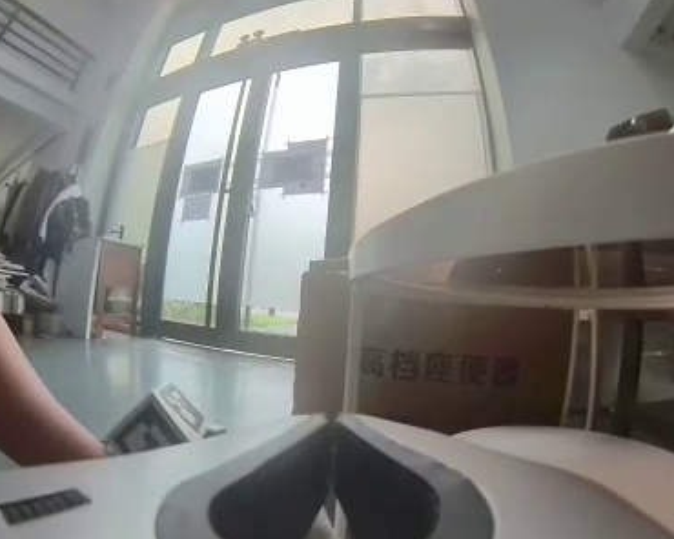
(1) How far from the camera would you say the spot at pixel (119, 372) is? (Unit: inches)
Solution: 41.2 inches
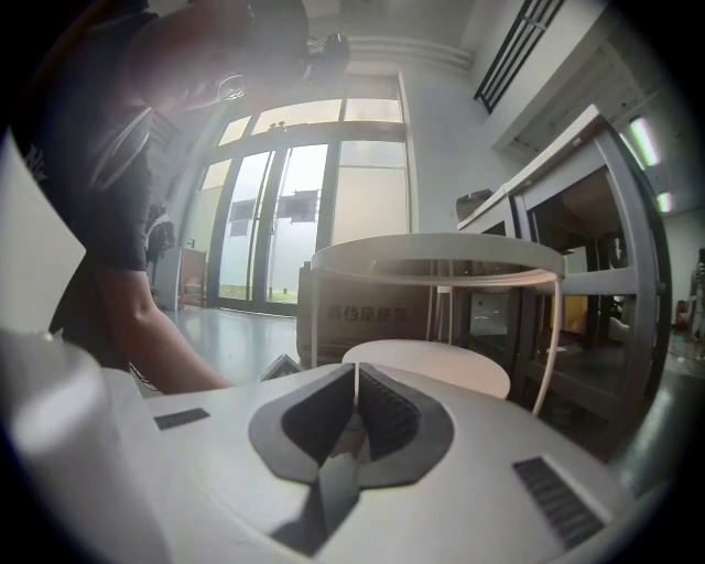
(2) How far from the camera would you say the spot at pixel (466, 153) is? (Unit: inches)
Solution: 59.4 inches
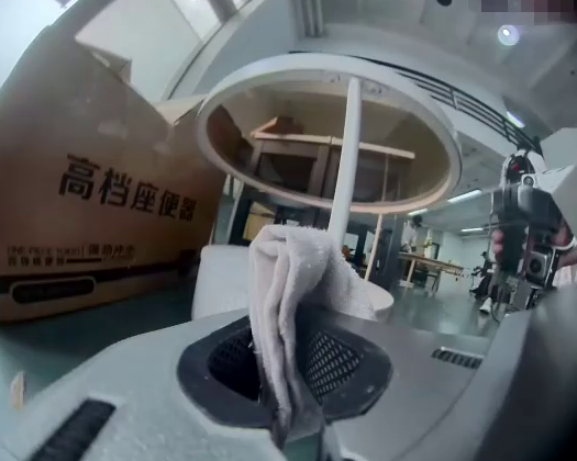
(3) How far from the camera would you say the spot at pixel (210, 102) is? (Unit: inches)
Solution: 7.4 inches
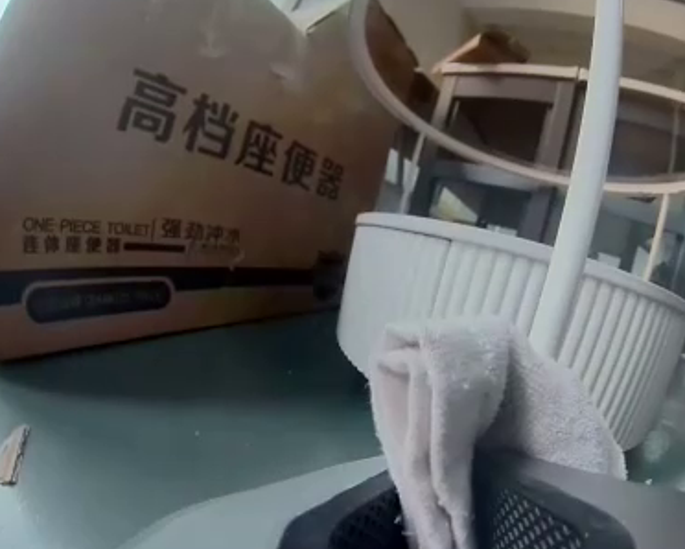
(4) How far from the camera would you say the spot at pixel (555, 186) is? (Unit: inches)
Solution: 21.5 inches
